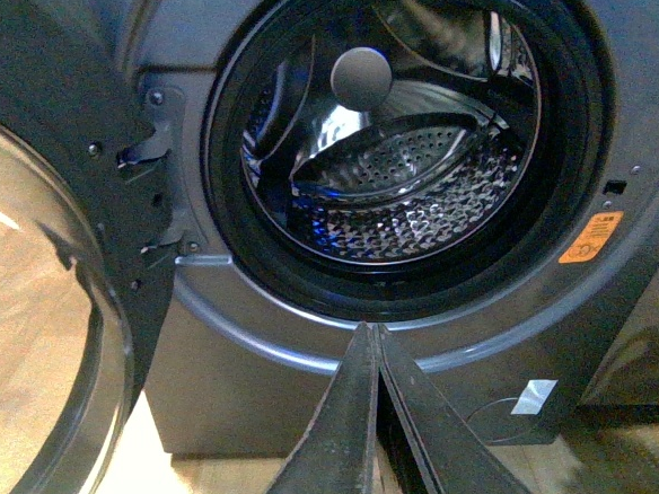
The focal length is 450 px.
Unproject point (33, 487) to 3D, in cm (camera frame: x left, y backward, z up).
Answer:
(21.0, -30.9, -17.1)

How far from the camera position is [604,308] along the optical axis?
511 mm

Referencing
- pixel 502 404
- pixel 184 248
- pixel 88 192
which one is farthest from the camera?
pixel 502 404

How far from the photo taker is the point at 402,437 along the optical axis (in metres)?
0.070

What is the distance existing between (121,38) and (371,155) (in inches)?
22.93

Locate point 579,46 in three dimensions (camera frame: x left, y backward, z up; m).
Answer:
(-0.194, -0.352, 0.155)

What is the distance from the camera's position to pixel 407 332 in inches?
20.64

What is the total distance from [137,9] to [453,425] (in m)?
0.351

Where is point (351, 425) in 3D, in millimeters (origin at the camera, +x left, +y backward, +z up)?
(-3, -68, -27)

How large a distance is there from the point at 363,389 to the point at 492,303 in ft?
1.533

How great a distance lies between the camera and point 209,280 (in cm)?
46.3

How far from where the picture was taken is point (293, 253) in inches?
20.67

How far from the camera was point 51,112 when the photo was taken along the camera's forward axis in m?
0.259

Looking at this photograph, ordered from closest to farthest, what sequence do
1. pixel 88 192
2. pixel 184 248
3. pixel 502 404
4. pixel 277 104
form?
pixel 88 192 → pixel 184 248 → pixel 502 404 → pixel 277 104

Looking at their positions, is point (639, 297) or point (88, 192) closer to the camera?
point (88, 192)

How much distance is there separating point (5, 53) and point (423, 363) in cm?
48.9

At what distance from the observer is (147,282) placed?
37.7 cm

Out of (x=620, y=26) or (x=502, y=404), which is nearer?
(x=620, y=26)

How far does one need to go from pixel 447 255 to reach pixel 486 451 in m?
0.503

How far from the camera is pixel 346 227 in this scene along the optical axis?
85.9 cm

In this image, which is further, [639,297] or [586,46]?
[639,297]

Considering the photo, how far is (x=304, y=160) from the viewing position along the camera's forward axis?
2.766ft

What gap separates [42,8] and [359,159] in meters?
0.654
